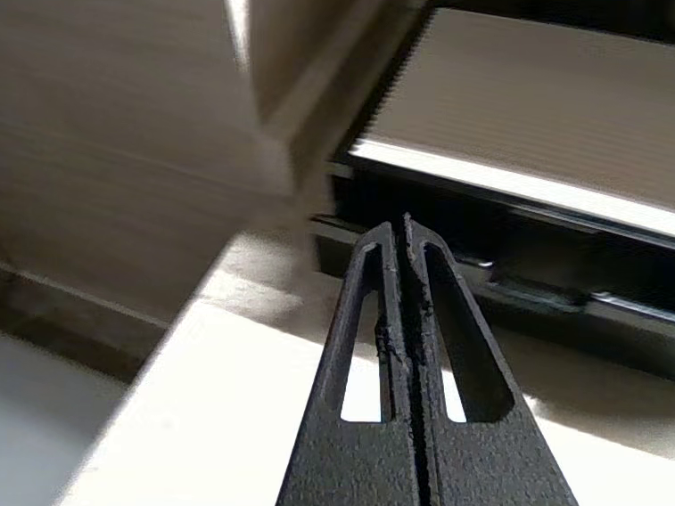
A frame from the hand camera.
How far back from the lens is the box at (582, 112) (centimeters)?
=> About 28.5 cm
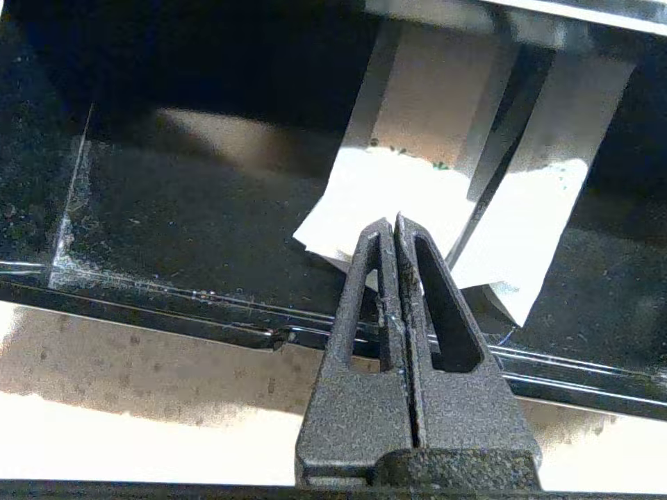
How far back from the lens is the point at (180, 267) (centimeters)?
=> About 15.0 cm
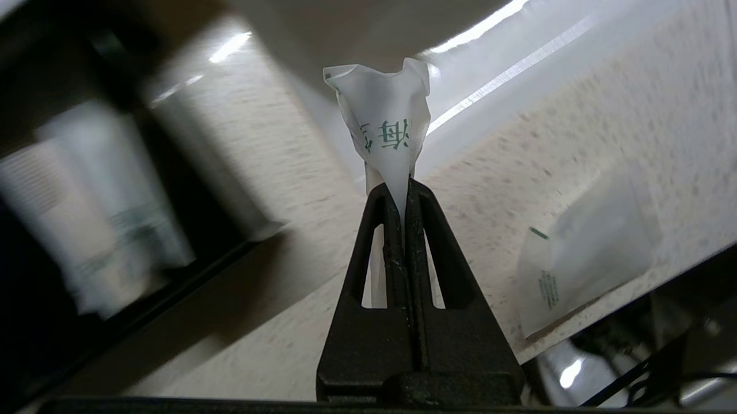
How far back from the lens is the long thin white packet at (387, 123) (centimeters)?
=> About 11.6 cm
